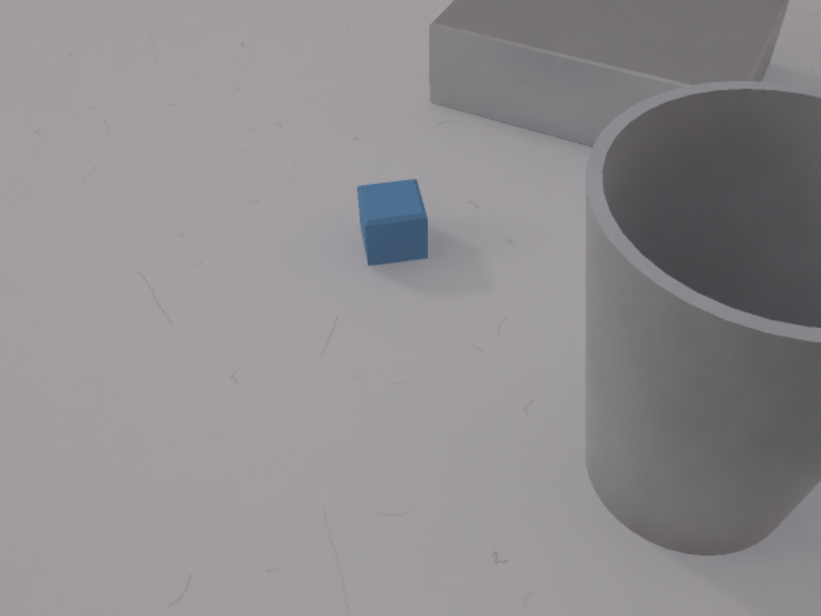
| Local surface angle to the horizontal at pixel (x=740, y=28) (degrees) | 0 |
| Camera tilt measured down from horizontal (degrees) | 47 |
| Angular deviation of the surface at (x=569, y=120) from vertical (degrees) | 0 |
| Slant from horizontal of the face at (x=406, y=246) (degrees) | 90 |
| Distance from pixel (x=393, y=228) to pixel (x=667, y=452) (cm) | 12 |
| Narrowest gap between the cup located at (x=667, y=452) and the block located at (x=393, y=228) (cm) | 7 |
